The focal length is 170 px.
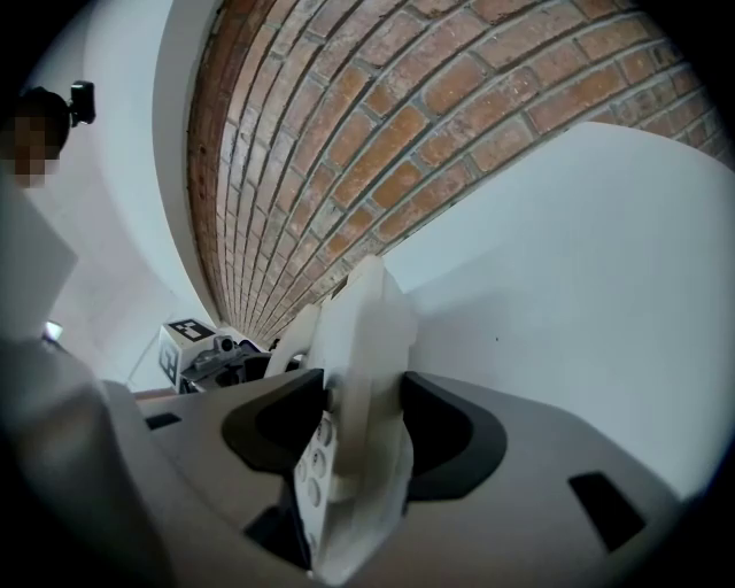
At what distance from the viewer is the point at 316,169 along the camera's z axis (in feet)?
1.011

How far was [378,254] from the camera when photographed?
0.420m

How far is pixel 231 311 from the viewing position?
143.5 cm

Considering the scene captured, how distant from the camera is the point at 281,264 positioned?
58.8cm

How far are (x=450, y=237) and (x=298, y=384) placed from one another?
269 millimetres

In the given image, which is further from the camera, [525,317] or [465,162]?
[465,162]

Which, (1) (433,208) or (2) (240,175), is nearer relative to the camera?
(1) (433,208)

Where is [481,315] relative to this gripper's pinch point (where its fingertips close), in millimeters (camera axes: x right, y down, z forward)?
(125, -27, 54)

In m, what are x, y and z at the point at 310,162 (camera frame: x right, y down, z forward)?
(-0.116, -0.261, 0.300)

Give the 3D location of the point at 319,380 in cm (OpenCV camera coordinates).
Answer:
(-2.7, 5.1, 9.0)

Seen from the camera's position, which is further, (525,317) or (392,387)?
(525,317)

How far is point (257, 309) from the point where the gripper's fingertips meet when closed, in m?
1.198

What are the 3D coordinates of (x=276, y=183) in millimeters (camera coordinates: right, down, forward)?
(-222, -260, 356)

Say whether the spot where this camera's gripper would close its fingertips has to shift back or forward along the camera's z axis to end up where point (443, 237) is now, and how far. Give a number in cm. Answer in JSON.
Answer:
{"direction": "forward", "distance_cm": 15.5}

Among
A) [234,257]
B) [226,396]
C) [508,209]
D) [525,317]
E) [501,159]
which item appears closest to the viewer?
[226,396]

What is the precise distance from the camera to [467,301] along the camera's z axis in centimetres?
18.1

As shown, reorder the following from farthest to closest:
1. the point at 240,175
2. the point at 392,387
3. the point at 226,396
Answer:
the point at 240,175, the point at 392,387, the point at 226,396

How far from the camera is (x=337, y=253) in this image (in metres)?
0.462

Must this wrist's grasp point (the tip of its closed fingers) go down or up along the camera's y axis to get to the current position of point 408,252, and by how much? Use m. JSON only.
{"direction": "up", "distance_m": 0.127}

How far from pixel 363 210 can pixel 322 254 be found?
0.194 m

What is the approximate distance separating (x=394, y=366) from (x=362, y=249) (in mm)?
363

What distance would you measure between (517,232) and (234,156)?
2.002ft

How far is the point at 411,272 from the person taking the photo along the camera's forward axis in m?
0.292

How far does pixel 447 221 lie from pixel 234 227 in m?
0.680

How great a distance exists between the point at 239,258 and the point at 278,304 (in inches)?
12.04

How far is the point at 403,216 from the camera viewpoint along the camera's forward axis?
330 mm

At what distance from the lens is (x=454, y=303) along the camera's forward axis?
0.196 m
